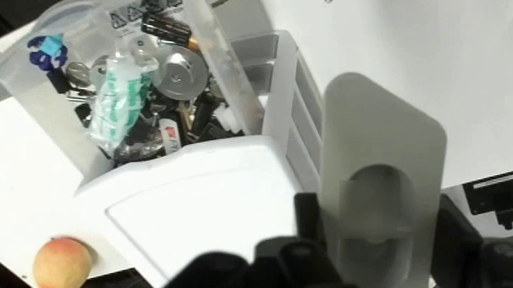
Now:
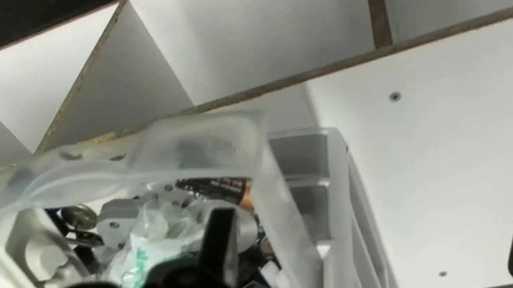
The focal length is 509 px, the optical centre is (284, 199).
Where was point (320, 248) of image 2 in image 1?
[261, 97]
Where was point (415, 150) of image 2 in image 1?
[353, 48]
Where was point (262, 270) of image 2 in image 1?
[215, 112]
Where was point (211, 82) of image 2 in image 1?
hidden
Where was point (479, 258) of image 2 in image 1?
hidden
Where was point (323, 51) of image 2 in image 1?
hidden
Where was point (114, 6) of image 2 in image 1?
out of view
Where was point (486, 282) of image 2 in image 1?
hidden
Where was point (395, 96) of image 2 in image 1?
out of view
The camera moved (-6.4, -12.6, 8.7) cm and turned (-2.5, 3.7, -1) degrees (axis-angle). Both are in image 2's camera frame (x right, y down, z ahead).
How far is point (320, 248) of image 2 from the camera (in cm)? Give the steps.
Same point in image 1: (261, 97)
Lens distortion: small
Without the rotation = (261, 97) rotated by (2.5, -3.7, 1) degrees = (230, 72)
Parallax in y = 72 - 248 = -176 px
Pixels from centre = 72 - 199 = -127 px
Depth = (focal length · move down - pixels from centre · move ahead) / parallax = (509 · (-12.6) - (-127) · 8.7) / (-176) = (-6413.4 - (-1104.9)) / (-176) = -5308.5 / (-176) = 30.2 cm
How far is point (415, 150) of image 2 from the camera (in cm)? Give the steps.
Same point in image 1: (353, 48)
Lens distortion: small
Without the rotation = (353, 48) rotated by (2.5, -3.7, 1) degrees = (323, 26)
Parallax in y = 26 - 150 = -124 px
Pixels from centre = 26 - 199 = -173 px
Depth = (focal length · move down - pixels from centre · move ahead) / parallax = (509 · (-12.6) - (-173) · 8.7) / (-124) = (-6413.4 - (-1505.1)) / (-124) = -4908.3 / (-124) = 39.6 cm
